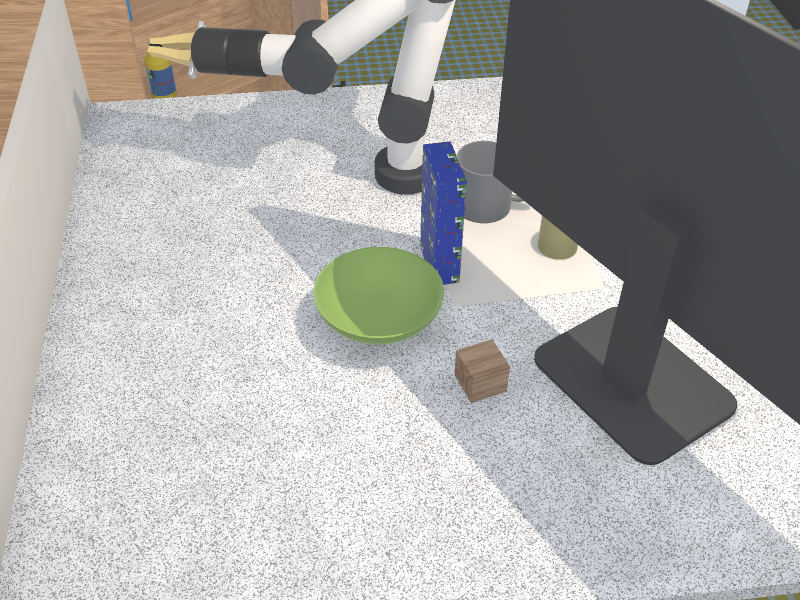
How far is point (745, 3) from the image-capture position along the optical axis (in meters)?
2.950

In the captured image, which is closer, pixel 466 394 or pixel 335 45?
pixel 466 394

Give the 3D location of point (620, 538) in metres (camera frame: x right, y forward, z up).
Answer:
(0.244, 1.043, -0.264)

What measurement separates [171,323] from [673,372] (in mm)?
664

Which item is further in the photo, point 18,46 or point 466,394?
point 18,46

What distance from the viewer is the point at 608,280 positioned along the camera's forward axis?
1337 millimetres

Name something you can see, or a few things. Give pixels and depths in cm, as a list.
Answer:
- mug (481, 188): 137.7 cm
- cube (481, 370): 114.9 cm

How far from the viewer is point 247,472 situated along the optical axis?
3.613 feet

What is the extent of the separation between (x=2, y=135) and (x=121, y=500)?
108.5 cm

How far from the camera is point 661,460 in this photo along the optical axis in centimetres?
110.9

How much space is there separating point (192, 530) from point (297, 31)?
0.719 meters

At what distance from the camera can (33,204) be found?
1.252 m

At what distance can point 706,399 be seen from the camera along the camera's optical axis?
1.171 m

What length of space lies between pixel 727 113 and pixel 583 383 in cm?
41.7

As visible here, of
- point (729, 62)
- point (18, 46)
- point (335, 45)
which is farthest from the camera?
point (18, 46)

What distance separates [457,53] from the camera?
3402 millimetres

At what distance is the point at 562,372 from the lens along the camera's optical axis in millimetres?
1201

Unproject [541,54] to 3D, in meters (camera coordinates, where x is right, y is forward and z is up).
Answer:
(0.163, 1.086, 0.283)
